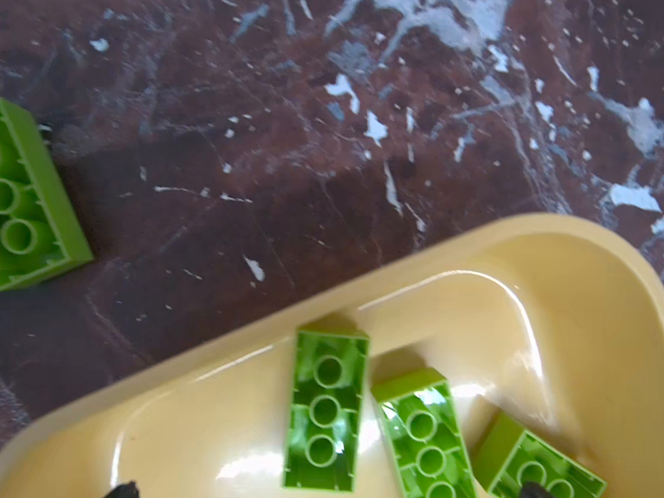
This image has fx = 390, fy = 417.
(1) Estimate the distance from the camera to the surface at column 56, row 86. Roughly is fine.
Solution: ~177 millimetres.
(2) farther from camera: the surface at column 416, row 395 or the surface at column 519, row 15?
Solution: The surface at column 519, row 15.
(3) How far does the camera sit from the surface at column 631, row 301? Roughly is fine.
Solution: ~135 millimetres.
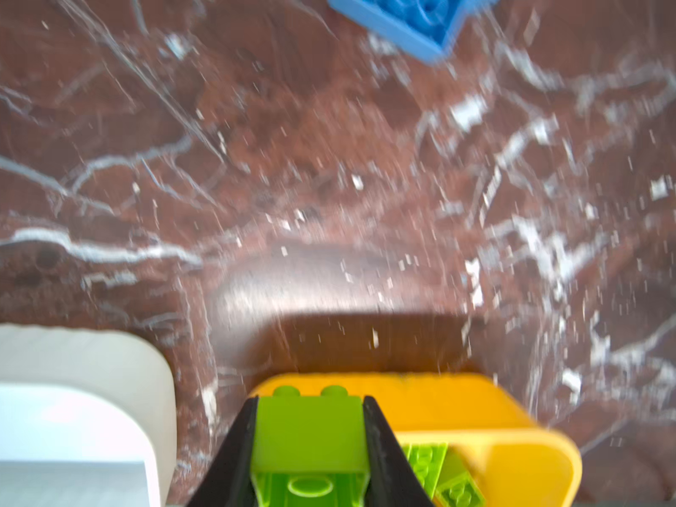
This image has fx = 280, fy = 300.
(4) Estimate the distance from the camera to the surface at column 97, row 260. Roughly is fine.
Solution: ~171 millimetres.
(5) How far does the camera sit from the surface at column 513, row 173? Roughly is fine.
Solution: ~203 millimetres.
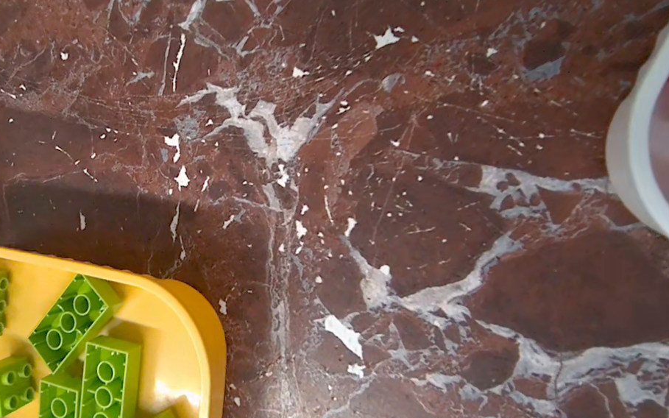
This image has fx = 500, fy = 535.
(6) Estimate the distance from the camera to the surface at column 238, row 236. Roughly is fine.
Solution: ~308 millimetres.
(7) How far does the camera sit from the surface at column 289, row 123? Roughly is fine.
Solution: ~304 millimetres.
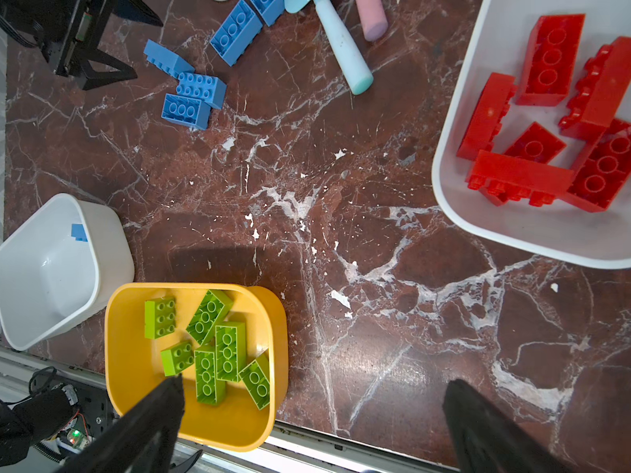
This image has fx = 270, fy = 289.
(8) Estimate the distance from the camera to the surface at column 9, row 434. Roughly is fine.
Solution: ~349 millimetres.
(9) How far does the camera sit from the surface at column 565, row 161? Roughly is fine.
Solution: ~245 millimetres.
